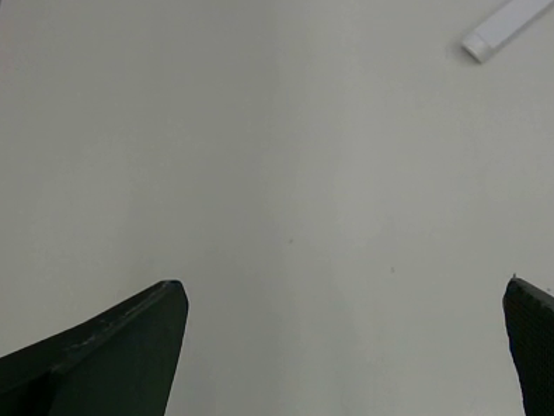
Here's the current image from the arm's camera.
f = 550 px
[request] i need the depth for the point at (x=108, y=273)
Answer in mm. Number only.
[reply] 438
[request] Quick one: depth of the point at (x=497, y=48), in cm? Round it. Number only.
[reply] 54
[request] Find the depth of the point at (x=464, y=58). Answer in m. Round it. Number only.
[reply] 0.55
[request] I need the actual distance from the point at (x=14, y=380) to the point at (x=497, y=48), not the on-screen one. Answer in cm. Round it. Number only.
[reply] 55
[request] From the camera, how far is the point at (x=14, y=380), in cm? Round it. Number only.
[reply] 9
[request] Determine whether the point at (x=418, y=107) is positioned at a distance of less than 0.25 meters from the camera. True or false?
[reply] false
